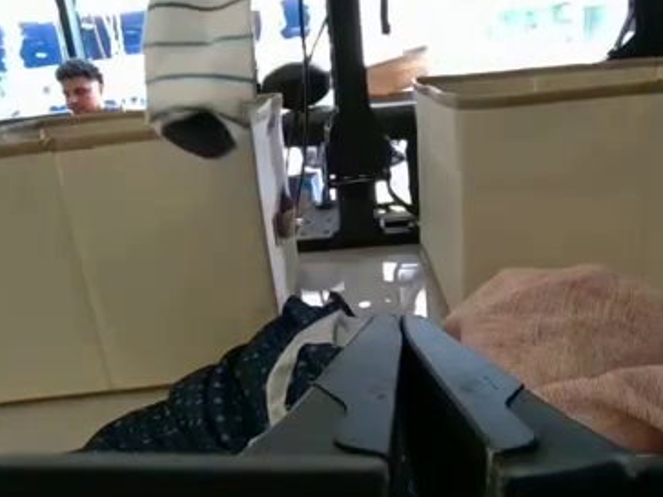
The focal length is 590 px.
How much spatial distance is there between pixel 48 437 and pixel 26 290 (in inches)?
4.47

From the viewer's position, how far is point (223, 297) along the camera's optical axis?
1.519 feet

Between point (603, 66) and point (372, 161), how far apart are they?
28.2cm

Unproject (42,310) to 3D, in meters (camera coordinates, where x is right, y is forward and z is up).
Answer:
(-0.228, 0.466, -0.049)

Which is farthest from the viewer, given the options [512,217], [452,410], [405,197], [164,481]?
[405,197]

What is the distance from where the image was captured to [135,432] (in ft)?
1.249

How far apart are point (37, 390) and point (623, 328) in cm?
44.8

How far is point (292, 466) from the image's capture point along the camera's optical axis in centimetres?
3.4

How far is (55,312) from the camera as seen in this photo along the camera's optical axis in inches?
18.37

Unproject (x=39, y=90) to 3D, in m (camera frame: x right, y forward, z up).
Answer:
(-1.550, 3.106, 0.841)

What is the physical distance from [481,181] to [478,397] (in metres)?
0.381

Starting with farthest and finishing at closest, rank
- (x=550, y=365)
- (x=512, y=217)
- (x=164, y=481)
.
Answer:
1. (x=512, y=217)
2. (x=550, y=365)
3. (x=164, y=481)

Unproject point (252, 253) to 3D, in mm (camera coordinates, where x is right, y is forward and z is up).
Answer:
(-60, 449, -4)

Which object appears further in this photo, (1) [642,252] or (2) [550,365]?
(1) [642,252]

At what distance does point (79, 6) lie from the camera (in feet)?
9.776

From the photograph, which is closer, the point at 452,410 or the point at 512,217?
the point at 452,410

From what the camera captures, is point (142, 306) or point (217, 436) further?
point (142, 306)

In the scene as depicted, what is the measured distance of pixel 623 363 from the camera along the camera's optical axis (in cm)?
26.9

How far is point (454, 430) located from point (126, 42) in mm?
3333

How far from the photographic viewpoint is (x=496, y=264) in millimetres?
456

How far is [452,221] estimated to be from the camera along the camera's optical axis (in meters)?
0.487

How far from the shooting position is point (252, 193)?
432 millimetres

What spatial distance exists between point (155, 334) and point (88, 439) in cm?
9.1
